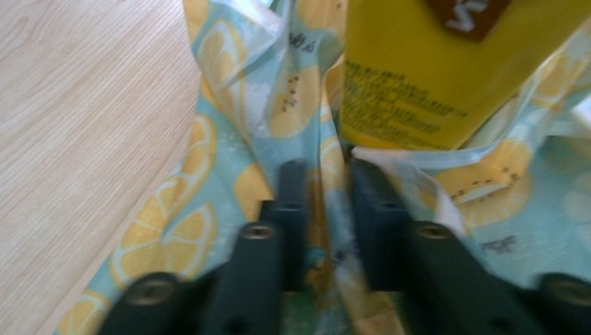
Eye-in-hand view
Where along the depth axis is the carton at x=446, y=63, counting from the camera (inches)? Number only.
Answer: 2.7
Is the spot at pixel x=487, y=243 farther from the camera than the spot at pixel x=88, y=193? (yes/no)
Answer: no
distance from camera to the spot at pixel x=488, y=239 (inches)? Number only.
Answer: 4.2
